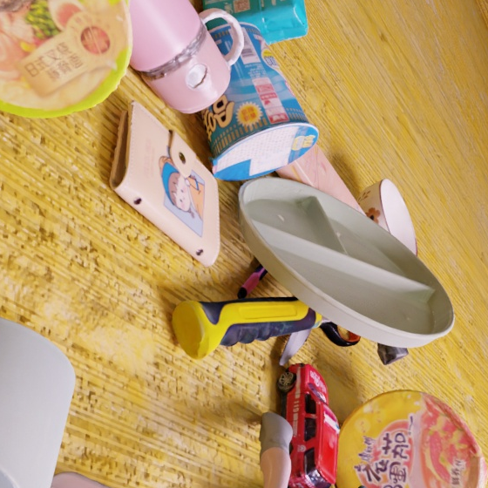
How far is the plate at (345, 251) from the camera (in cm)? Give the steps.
Opposite edges: (240, 187), (445, 336)
Real size ~ 23.2 cm
Size in the image = sqrt((445 - 240)**2 + (336 - 187)**2) = 253 px
Focal length ~ 800 px
Depth = focal length * real size / size in the image = 800 * 23.2 / 253 = 73.4 cm
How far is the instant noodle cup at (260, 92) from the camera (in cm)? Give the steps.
Opposite edges: (247, 23), (247, 180)
Real size ~ 13.6 cm
Size in the image = 180 - 23 = 157 px
Depth = focal length * real size / size in the image = 800 * 13.6 / 157 = 69.3 cm
